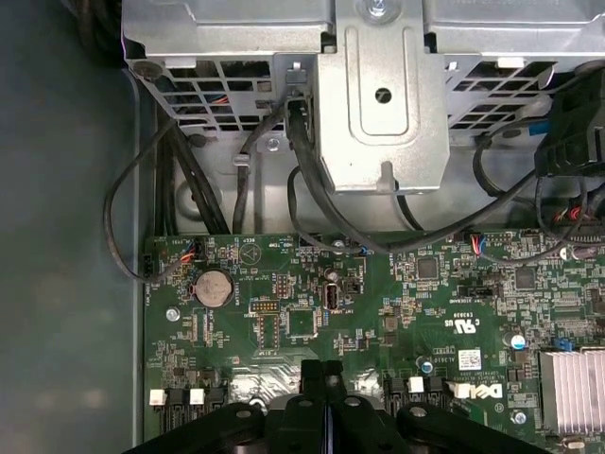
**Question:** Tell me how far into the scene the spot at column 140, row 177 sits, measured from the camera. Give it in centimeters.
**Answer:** Its depth is about 21.3 centimeters.

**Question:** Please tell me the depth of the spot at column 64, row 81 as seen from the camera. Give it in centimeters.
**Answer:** That's 14.3 centimeters.

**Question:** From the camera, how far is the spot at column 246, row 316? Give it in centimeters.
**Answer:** 21.2 centimeters.

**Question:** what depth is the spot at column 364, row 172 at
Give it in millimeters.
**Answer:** 137 millimeters.

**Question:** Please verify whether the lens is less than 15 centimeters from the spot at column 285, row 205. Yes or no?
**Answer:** no

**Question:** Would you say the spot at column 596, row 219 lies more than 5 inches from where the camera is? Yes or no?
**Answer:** yes

